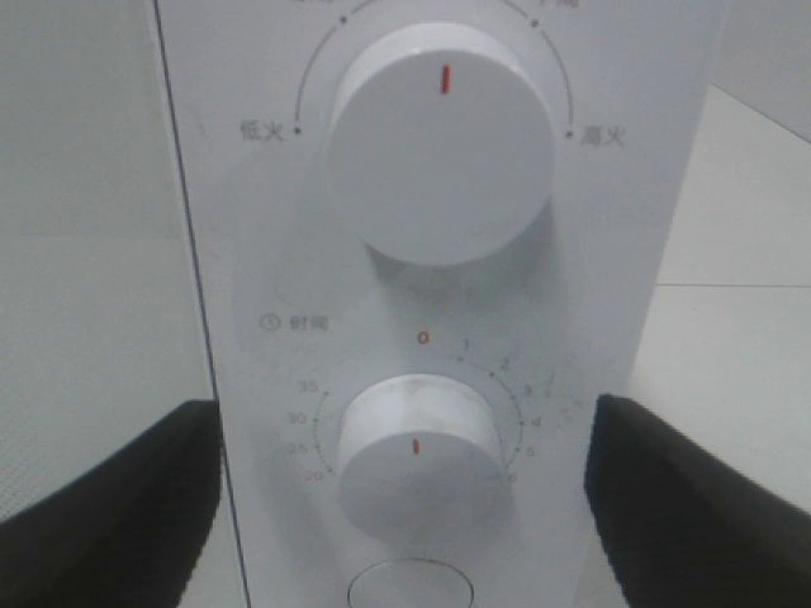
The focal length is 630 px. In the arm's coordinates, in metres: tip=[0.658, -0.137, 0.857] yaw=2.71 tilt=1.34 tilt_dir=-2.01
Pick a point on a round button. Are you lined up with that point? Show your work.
Round button: at (408, 589)
Where the gripper would land if lowered vertically: (401, 512)
Error right in the picture ~ 0.005 m
Error up in the picture ~ 0.017 m (measured parallel to the ground, though from here the point appears below the landing spot)
Picture right, in the arm's axes = (cos(yaw), sin(yaw)) = (cos(2.71), sin(2.71)) = (-0.908, 0.418)
Picture up, in the arm's axes = (-sin(yaw), cos(yaw)) = (-0.418, -0.908)
Move = error right * picture right + error up * picture up = 0.005 * (-0.908, 0.418) + 0.017 * (-0.418, -0.908) = (-0.012, -0.013) m
Goal = tip + move = (0.658, -0.137) + (-0.012, -0.013) = (0.646, -0.150) m
Length of the move = sqrt((-0.012)**2 + (-0.013)**2) = 0.018 m
Lined up (within 0.02 m)? 0.018 < 0.02, so yes
